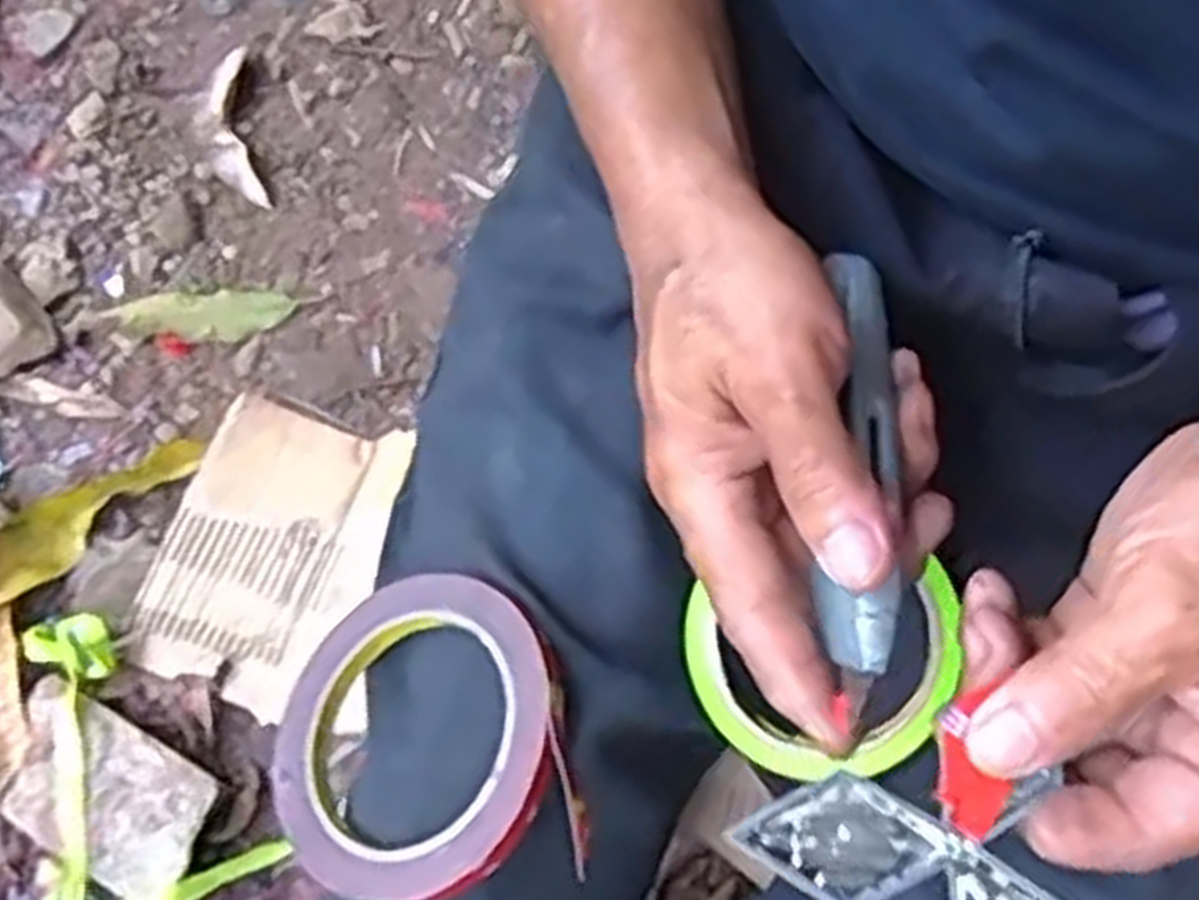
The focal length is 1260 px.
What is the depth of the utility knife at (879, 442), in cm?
35.8
